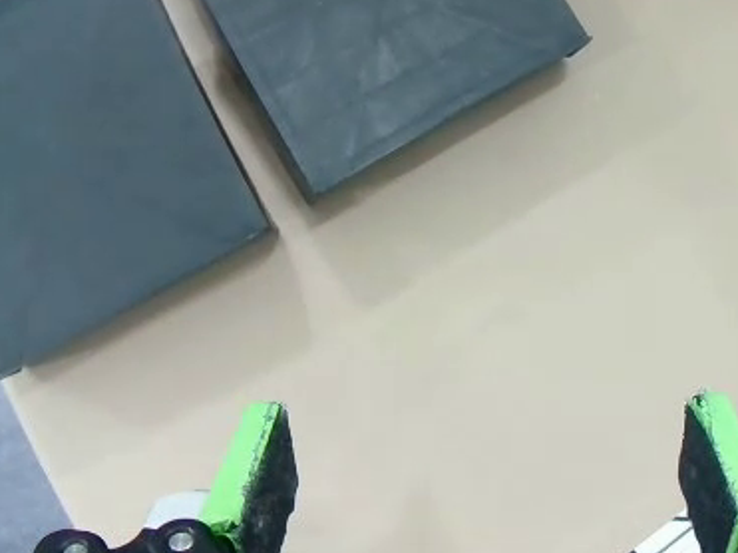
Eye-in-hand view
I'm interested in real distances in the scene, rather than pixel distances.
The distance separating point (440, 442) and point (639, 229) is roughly 20 cm.
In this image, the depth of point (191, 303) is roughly 50 cm.
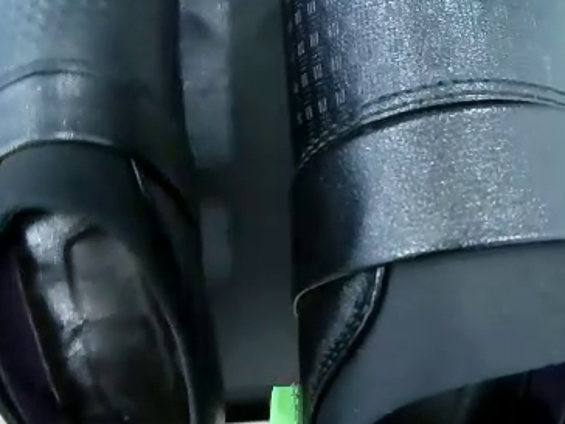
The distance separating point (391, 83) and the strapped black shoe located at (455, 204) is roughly 2 cm.
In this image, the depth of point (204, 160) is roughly 22 cm.
